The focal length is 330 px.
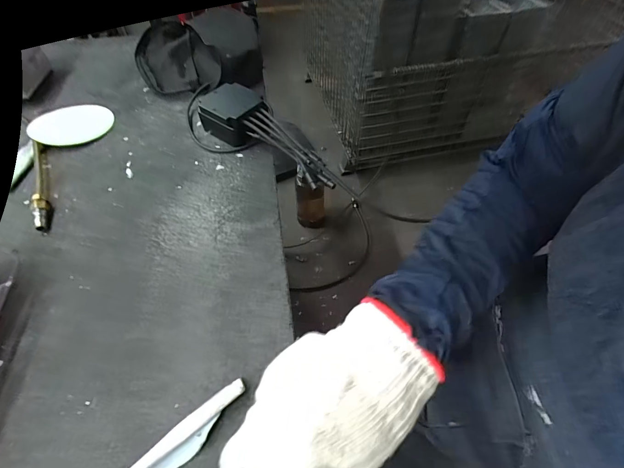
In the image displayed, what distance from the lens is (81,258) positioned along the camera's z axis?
37.4 cm

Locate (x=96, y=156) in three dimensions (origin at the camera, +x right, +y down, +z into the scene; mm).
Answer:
(-319, -115, 482)

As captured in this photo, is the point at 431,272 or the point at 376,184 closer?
the point at 431,272

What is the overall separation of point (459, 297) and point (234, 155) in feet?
1.175

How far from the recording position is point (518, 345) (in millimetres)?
283

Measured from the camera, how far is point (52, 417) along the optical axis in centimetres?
27.8

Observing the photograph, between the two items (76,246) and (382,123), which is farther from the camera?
(382,123)

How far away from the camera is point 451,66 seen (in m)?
1.210

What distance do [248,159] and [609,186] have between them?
387mm

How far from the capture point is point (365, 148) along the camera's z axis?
55.80 inches

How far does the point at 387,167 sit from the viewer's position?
59.19 inches

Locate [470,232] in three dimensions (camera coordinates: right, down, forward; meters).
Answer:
(0.130, -0.002, 0.268)

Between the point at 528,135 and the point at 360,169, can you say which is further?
the point at 360,169

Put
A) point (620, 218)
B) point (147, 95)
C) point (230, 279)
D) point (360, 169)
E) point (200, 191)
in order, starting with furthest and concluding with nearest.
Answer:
point (360, 169), point (147, 95), point (200, 191), point (230, 279), point (620, 218)

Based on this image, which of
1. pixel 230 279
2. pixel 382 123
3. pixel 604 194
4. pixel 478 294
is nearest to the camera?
pixel 604 194

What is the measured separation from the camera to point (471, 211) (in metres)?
0.277

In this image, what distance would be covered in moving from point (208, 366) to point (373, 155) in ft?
4.234

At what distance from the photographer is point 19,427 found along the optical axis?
0.897 ft

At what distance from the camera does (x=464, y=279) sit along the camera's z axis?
0.823ft

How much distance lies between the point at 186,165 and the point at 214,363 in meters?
0.289

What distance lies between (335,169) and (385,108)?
1.783ft

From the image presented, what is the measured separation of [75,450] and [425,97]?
1.415m

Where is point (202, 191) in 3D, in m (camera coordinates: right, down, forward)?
(-0.145, -0.057, 0.432)
